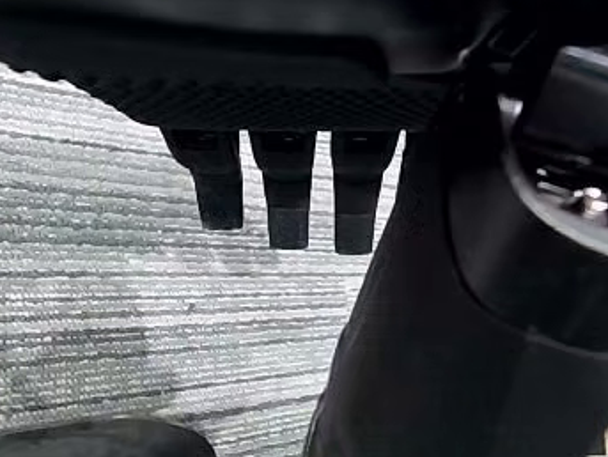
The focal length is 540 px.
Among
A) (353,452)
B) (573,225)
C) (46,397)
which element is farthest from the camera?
(46,397)

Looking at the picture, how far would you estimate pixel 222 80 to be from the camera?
0.221ft

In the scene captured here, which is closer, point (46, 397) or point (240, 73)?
point (240, 73)

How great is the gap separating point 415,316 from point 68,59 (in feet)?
0.166

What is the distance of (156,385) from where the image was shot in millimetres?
467

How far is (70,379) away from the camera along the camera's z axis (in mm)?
430

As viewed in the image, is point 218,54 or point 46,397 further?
point 46,397

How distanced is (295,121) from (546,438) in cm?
5.4

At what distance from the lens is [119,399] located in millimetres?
449

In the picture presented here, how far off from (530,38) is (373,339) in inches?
1.67

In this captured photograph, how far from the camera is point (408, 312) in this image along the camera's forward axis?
0.066 meters

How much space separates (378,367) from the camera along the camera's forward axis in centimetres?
7.3

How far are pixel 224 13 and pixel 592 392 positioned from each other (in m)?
0.058

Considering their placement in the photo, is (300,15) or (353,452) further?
(353,452)

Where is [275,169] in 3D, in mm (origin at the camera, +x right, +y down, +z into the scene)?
(-8, -17, 158)

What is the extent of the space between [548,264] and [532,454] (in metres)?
0.031

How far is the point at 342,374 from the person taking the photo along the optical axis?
0.083 metres

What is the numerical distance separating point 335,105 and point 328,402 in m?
0.049

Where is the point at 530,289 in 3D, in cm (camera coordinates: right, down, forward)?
(2.4, 0.6, 5.4)

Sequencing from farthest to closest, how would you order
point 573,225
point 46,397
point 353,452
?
point 46,397
point 353,452
point 573,225

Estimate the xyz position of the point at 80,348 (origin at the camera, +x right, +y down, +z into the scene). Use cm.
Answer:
(-17.7, 9.6, 43.5)

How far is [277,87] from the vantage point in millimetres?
68

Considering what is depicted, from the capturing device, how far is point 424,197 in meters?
0.063
